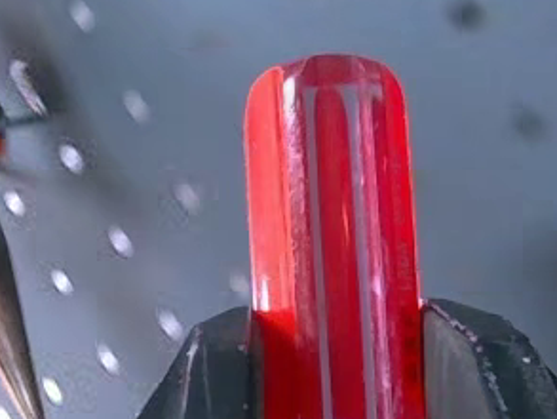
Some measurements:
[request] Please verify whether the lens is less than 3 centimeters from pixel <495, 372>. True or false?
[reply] False.
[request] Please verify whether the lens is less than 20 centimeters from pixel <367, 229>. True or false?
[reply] True.
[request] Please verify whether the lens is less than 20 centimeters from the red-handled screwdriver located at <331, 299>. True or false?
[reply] True.
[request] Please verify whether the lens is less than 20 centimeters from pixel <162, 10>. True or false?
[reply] True.
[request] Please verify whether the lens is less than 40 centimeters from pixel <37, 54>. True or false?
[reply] True.
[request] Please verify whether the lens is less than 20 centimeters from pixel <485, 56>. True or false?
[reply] True.
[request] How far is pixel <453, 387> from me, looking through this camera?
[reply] 8.8 centimeters.
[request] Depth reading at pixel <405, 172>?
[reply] 10.3 centimeters.
